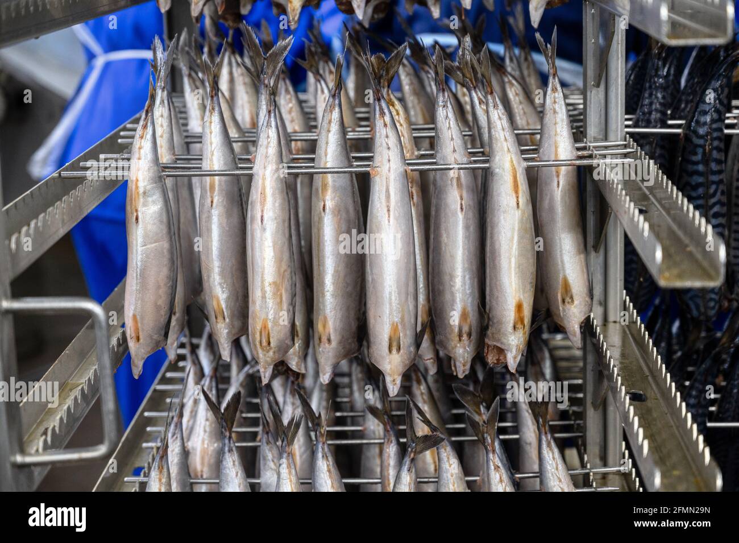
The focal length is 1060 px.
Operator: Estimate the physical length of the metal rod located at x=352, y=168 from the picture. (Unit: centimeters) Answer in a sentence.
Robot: The overall length of the metal rod located at x=352, y=168 works out to 50.6 centimeters.
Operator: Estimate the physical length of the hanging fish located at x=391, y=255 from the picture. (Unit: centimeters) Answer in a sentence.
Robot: The overall length of the hanging fish located at x=391, y=255 works out to 29.1 centimeters.
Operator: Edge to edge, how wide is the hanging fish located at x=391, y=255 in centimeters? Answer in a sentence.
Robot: The real-world width of the hanging fish located at x=391, y=255 is close to 4.4 centimeters.
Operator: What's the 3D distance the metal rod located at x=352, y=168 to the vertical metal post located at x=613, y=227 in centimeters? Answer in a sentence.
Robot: The actual distance between the metal rod located at x=352, y=168 and the vertical metal post located at x=613, y=227 is close to 26.9 centimeters.
